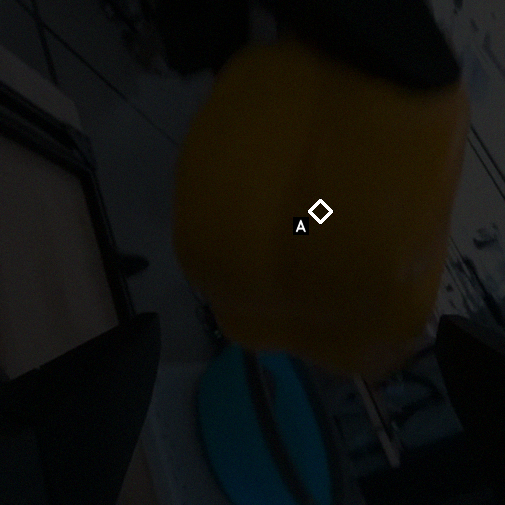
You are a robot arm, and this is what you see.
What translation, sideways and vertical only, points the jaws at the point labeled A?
Right by 0.1in, then up by 1.2in
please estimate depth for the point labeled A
3.8in
